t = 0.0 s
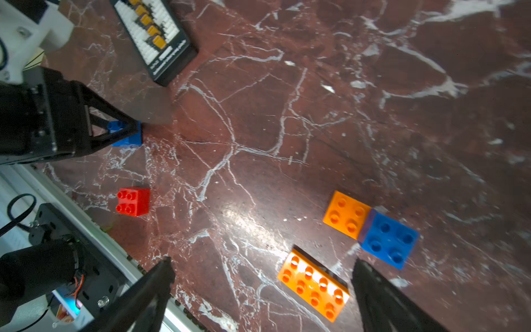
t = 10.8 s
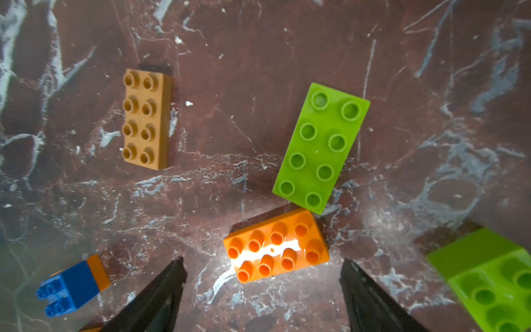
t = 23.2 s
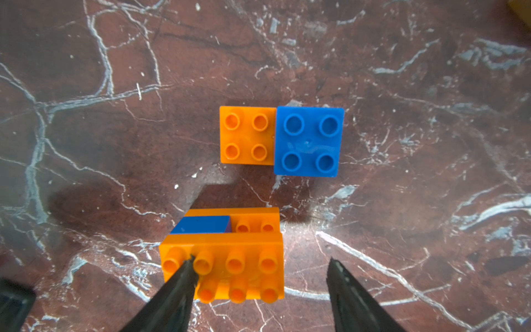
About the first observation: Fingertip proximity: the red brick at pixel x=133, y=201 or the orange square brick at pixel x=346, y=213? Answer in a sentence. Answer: Go with the orange square brick.
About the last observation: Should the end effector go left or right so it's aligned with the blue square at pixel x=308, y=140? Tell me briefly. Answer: Looks like right.
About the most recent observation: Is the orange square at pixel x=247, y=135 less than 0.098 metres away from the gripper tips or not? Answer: Yes.
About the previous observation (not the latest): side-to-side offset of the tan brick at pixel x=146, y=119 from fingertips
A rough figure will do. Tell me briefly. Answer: About 0.08 metres left, I think.
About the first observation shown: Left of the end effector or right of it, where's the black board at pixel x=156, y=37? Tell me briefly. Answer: My answer: left.
